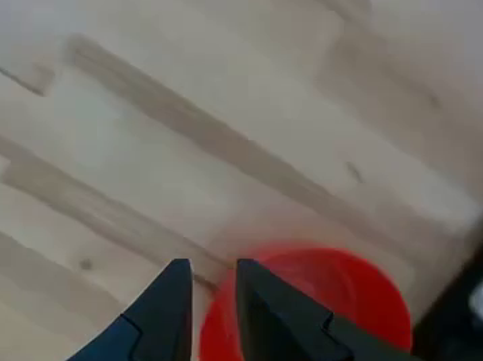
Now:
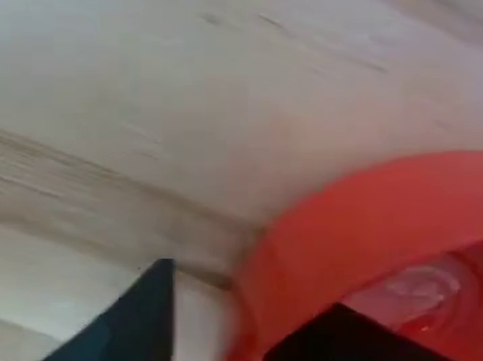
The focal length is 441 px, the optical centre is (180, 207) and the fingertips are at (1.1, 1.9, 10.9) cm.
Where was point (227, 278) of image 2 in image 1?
[212, 284]
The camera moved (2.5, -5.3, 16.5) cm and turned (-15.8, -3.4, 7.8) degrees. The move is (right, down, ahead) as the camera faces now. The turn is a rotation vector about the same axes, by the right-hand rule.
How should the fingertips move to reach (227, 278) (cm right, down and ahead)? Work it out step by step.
In image 1: (212, 284)
Lens distortion: small
Without the rotation = (212, 284) rotated by (15.8, 3.4, -7.8) degrees = (240, 155)
Parallax in y = 155 - 278 = -123 px
Pixels from centre = 155 - 207 = -52 px
Depth = (focal length · move down - pixels from centre · move ahead) / parallax = (441 · (-5.3) - (-52) · 16.5) / (-123) = (-2337.3 - (-858)) / (-123) = -1479.3 / (-123) = 12.0 cm
Right of the camera = (x - centre x) · depth / focal length = (227 - 180) · 12.0 / 441 = 1.3 cm
Down from the camera = (y - centre y) · depth / focal length = (278 - 207) · 12.0 / 441 = 1.9 cm
From the fingertips = (right, down, depth) - fingertips = (1.3, 1.9, 12.0) - (1.1, 1.9, 10.9) = (0.2, 0.0, 1.1) cm
Would the fingertips close on that exact spot? maybe
